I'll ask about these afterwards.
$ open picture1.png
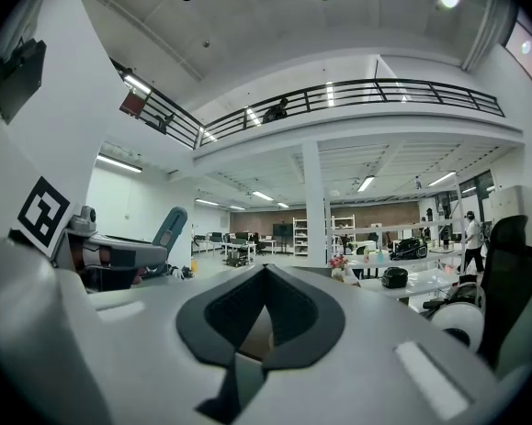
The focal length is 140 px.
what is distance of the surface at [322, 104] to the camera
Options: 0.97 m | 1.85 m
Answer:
1.85 m
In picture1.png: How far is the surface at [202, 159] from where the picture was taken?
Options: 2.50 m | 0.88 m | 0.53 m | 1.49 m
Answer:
2.50 m
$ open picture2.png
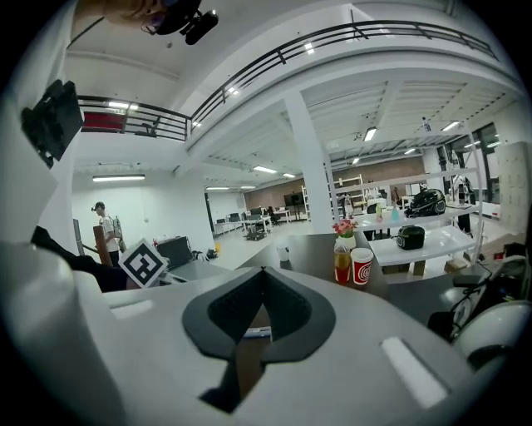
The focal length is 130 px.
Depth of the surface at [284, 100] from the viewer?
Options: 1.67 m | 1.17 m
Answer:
1.17 m
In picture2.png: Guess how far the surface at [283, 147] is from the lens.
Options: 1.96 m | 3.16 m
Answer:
3.16 m
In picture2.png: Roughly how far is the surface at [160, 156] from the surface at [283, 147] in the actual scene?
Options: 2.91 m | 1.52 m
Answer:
2.91 m
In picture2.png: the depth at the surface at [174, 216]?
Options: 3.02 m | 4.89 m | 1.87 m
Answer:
3.02 m
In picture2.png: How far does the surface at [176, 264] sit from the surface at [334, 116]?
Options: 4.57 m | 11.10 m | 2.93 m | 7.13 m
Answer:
4.57 m
